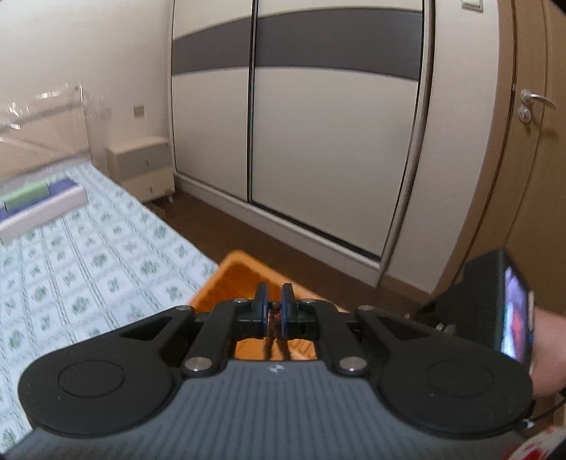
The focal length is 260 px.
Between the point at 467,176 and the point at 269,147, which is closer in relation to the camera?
the point at 467,176

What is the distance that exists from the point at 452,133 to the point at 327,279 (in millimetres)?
894

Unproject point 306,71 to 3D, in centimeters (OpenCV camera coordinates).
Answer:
(13.9, -69.9, 105.6)

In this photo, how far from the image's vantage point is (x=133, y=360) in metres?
0.055

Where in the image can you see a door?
(530, 177)

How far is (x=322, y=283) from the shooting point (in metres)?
1.258

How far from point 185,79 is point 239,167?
804 millimetres

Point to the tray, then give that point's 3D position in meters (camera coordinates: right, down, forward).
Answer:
[241,272], at (-0.045, 0.063, 0.336)

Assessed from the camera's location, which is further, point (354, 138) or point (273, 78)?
point (273, 78)

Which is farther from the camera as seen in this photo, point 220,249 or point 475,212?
point 220,249

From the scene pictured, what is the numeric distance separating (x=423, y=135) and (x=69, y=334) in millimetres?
1198

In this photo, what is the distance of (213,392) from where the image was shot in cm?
4.9

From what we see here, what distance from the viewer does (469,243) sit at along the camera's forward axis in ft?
2.836

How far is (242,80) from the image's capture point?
4.246 feet

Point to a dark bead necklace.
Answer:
(273, 319)

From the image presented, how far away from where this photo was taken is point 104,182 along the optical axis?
2.937 ft

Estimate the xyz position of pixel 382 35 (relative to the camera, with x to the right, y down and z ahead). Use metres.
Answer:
(0.420, -0.741, 0.773)

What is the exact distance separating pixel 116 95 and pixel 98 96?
0.503 ft

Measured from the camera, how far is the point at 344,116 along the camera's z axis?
40.79 inches

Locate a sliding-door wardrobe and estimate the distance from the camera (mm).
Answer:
(318, 142), 1166 mm

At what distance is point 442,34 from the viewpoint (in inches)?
24.73
